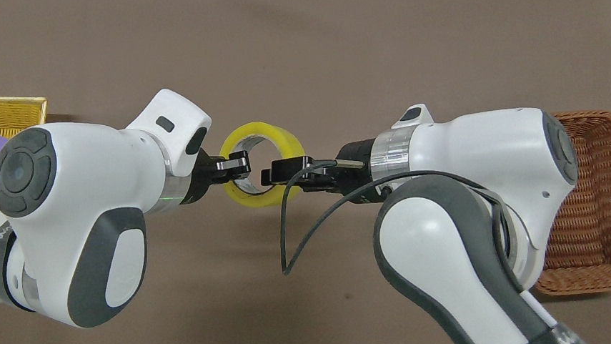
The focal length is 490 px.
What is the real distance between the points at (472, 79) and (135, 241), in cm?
71.5
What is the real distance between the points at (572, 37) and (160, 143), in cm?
83.8
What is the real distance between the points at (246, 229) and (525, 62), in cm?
59.9
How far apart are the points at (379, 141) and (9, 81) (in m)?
0.702
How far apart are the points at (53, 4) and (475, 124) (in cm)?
79.6
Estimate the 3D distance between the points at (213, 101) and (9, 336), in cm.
52.8
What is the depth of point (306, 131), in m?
0.890
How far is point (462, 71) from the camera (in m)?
0.905
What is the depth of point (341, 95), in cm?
89.7
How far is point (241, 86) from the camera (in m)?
0.893
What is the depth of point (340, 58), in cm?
91.0
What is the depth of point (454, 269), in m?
0.364
